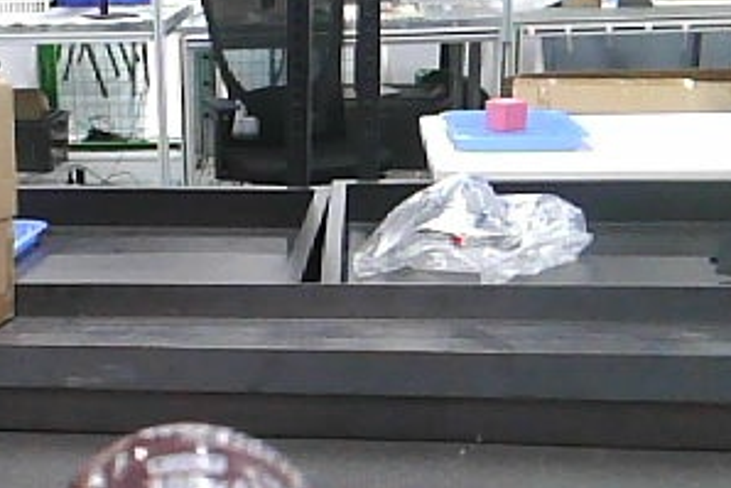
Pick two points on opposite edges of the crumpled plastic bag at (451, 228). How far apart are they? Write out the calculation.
Real size ~ 25.1 cm
Edges: (376, 228), (587, 228)
Size in the image = 587 - 376 = 211 px
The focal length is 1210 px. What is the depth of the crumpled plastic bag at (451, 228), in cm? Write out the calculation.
Depth = focal length * real size / size in the image = 1210 * 25.1 / 211 = 143.9 cm
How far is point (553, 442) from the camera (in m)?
0.887
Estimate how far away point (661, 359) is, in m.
0.855
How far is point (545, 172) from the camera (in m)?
1.733
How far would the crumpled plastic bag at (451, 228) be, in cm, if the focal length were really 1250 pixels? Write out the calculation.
Depth = focal length * real size / size in the image = 1250 * 25.1 / 211 = 148.7 cm
